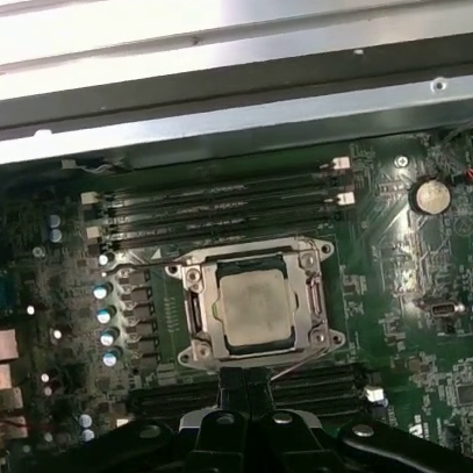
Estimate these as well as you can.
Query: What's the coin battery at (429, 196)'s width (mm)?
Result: 24 millimetres
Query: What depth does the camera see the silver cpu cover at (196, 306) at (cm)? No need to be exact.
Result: 28 centimetres
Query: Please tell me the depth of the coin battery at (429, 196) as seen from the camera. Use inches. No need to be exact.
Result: 11 inches
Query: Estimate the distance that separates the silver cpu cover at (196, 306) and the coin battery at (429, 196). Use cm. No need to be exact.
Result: 15 centimetres
